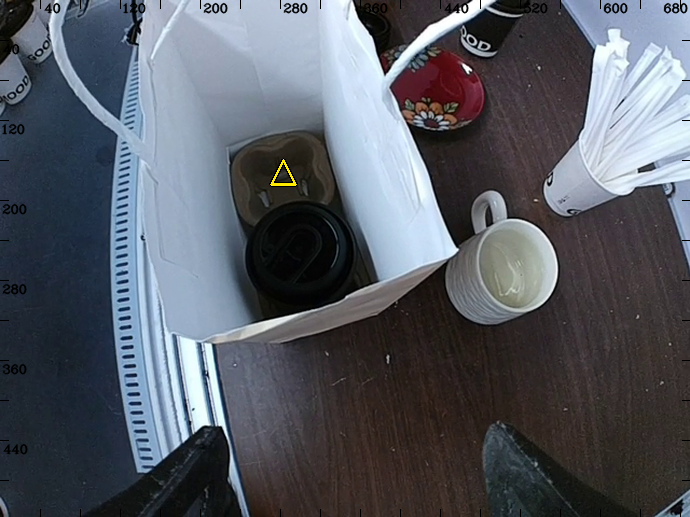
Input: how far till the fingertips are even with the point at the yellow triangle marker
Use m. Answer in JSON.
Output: {"result_m": 0.36}
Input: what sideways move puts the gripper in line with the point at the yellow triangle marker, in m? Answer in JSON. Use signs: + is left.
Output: {"left_m": 0.08}
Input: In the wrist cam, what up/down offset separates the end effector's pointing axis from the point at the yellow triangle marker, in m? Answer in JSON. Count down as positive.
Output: {"down_m": -0.01}
